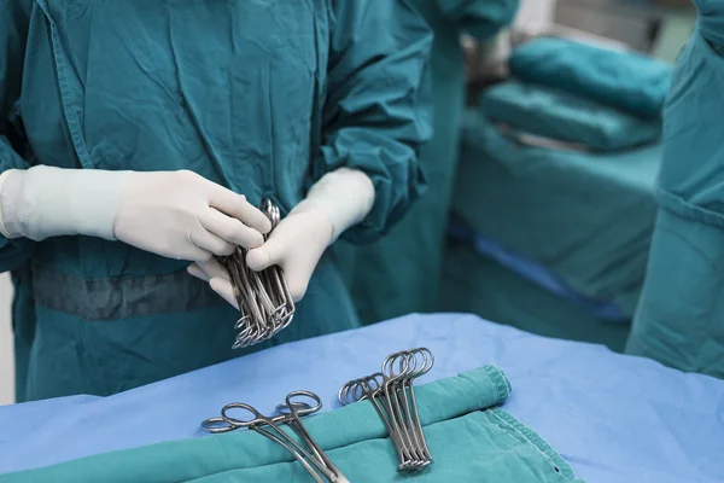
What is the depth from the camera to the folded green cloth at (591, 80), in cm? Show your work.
Edge pixels: (516, 47), (665, 94)
True span across the line of sight ≈ 37.7 cm
Apparent span = √((665 - 516)² + (94 - 47)²) = 156 px
Focal length ≈ 720 px
Distance from the camera = focal length · true span / apparent span = 720 · 37.7 / 156 = 174.0 cm
